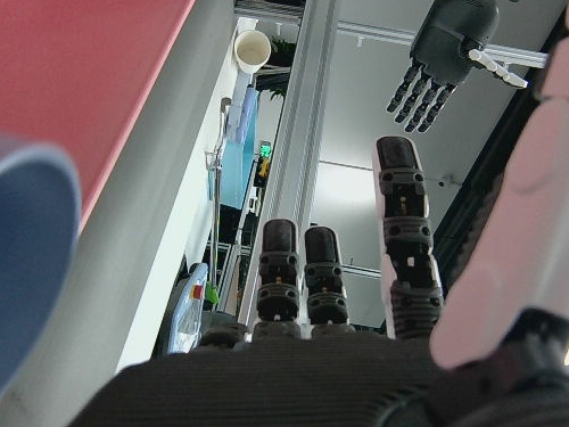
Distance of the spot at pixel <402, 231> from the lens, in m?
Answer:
0.20m.
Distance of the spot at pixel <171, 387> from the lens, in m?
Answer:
0.10m.
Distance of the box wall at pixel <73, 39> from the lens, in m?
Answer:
0.32m.
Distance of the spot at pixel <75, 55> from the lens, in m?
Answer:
0.32m.
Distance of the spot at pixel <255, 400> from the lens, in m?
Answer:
0.09m.
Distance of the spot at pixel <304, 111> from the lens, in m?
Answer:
0.70m.
